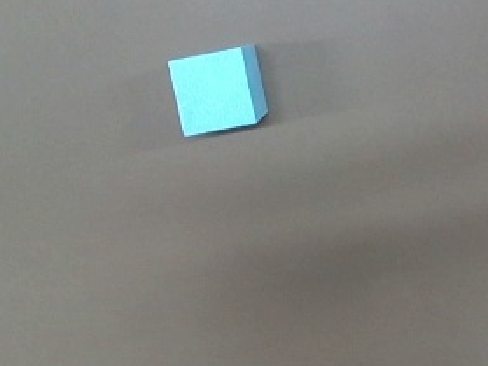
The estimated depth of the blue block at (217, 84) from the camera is 519 millimetres.
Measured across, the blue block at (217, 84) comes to 67 millimetres.
